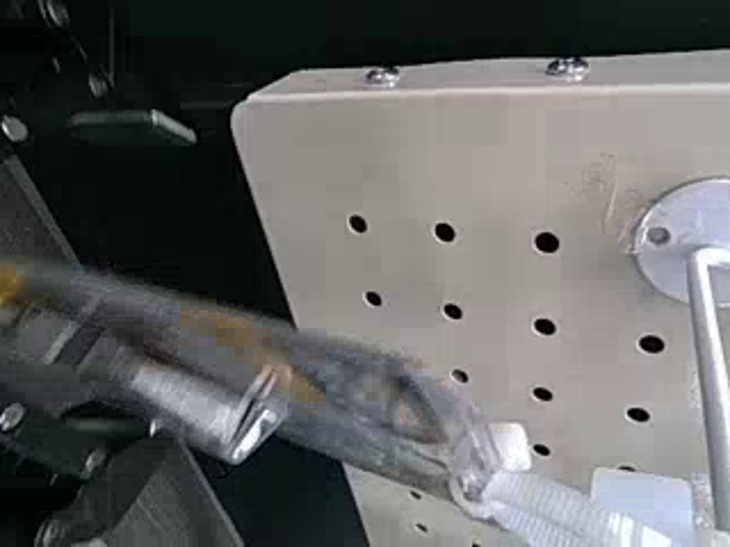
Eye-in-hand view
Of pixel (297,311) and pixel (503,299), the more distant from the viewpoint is pixel (297,311).
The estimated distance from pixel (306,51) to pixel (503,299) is 119 millimetres.
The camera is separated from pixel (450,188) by 134 millimetres.
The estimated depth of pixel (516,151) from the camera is 119 millimetres.
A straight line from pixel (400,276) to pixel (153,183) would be 194 millimetres long.
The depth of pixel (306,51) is 188 millimetres.
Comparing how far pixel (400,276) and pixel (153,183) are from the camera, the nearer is pixel (400,276).
